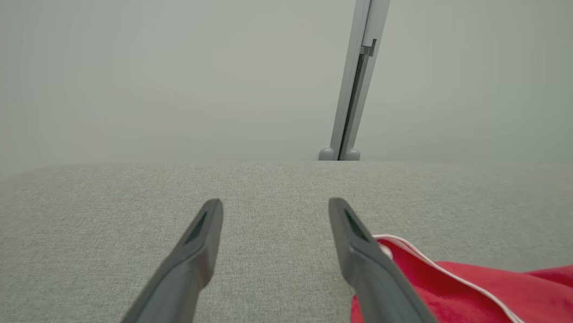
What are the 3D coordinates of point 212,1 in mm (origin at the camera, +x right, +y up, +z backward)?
(-148, 322, -560)

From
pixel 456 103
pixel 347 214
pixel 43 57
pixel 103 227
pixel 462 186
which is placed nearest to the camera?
pixel 347 214

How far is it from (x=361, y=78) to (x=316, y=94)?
116mm

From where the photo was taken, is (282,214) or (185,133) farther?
(185,133)

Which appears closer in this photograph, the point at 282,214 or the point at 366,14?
the point at 282,214

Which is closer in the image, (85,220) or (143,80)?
(85,220)

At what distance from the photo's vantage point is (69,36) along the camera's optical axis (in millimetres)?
558

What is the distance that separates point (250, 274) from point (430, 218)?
7.58 inches

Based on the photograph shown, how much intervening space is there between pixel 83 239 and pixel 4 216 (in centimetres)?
11.1

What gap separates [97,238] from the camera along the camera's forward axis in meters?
0.22

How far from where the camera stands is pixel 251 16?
0.58 m

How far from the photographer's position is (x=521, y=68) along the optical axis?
684 millimetres

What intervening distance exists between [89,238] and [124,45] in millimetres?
506

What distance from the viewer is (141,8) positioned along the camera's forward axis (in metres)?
0.55

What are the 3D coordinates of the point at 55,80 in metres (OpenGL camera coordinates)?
(-0.521, 0.184, -0.594)

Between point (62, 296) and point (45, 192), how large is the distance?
178 millimetres

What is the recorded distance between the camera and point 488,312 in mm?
140

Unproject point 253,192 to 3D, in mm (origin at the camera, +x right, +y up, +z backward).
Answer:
(-37, -35, -301)

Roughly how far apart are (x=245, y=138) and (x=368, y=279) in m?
0.66

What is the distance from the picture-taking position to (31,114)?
2.039 feet

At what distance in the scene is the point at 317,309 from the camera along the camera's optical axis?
173 millimetres

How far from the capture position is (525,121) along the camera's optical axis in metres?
0.76

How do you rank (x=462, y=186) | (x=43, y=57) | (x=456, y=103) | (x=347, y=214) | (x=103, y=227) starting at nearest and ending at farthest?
1. (x=347, y=214)
2. (x=103, y=227)
3. (x=462, y=186)
4. (x=43, y=57)
5. (x=456, y=103)
